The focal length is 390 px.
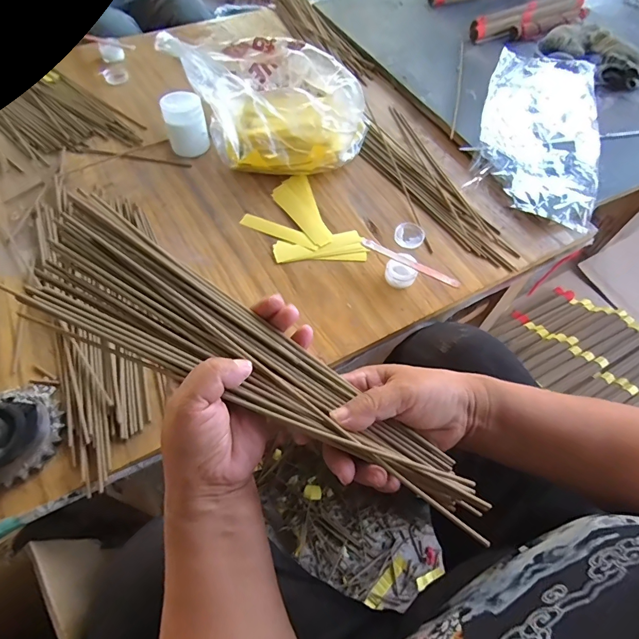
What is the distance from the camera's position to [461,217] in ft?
1.71

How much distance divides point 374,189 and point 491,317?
0.49 m

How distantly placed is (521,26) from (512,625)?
94.6cm

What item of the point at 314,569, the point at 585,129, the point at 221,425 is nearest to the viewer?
the point at 221,425

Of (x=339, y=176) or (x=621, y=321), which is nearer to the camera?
(x=339, y=176)

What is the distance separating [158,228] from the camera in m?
0.49

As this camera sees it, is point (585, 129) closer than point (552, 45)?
Yes

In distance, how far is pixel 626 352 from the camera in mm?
785

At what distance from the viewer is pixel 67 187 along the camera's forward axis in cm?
51.4

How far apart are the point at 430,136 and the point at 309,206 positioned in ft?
0.79

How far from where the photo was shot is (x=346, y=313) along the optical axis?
44.5cm

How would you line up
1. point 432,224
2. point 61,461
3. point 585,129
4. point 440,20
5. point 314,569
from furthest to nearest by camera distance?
point 440,20, point 314,569, point 585,129, point 432,224, point 61,461

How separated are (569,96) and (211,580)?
2.593 feet

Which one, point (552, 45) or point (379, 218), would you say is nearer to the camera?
point (379, 218)

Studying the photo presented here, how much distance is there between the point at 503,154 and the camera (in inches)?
21.14

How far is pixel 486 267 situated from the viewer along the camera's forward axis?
48.5 centimetres

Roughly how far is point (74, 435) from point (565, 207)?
0.62m

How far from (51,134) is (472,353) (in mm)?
652

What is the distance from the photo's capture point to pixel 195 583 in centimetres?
23.3

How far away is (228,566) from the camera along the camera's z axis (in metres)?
0.24

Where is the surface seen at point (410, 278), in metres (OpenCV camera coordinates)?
(0.108, -0.049, 0.458)

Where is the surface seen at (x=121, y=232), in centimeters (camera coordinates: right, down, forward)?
(-13.7, -6.0, 26.9)

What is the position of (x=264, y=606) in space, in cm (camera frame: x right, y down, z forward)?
(-3.4, 18.0, 24.5)
